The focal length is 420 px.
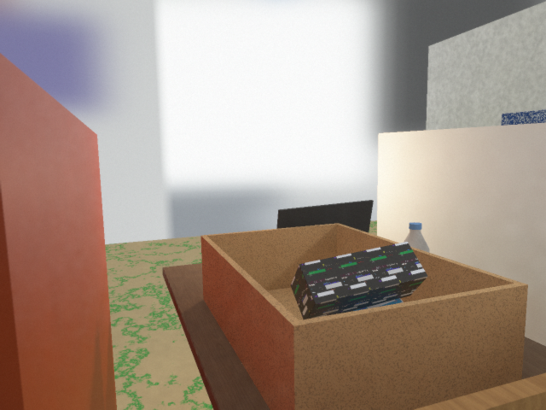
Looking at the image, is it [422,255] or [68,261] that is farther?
[422,255]

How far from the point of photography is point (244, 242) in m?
1.110

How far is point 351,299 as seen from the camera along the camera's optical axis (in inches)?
25.28

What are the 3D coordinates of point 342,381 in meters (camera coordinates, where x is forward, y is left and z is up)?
(0.559, -0.092, -0.234)

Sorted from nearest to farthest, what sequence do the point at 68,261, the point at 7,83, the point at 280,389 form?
the point at 7,83
the point at 68,261
the point at 280,389

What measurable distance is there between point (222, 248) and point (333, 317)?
0.583 metres

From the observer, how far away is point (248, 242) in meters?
1.114

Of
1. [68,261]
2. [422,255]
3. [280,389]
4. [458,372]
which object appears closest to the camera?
[68,261]

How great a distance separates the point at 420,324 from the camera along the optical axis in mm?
594

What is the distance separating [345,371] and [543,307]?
753 mm

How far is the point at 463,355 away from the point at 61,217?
0.579 m

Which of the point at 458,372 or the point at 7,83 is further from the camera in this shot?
the point at 458,372

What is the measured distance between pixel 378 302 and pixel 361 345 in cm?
14.8

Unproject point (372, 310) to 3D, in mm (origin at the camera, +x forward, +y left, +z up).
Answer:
(569, -134, -142)

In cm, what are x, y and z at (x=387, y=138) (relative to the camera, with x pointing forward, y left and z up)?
(159.8, -43.5, 25.1)

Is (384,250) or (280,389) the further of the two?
(384,250)

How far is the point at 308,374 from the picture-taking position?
53.9cm

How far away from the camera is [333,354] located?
549 millimetres

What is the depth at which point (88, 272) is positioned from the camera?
2.086 feet

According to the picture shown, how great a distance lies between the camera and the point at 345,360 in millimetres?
557

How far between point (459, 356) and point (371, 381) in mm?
153

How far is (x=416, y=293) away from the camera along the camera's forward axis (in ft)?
2.932

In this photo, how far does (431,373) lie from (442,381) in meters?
0.027
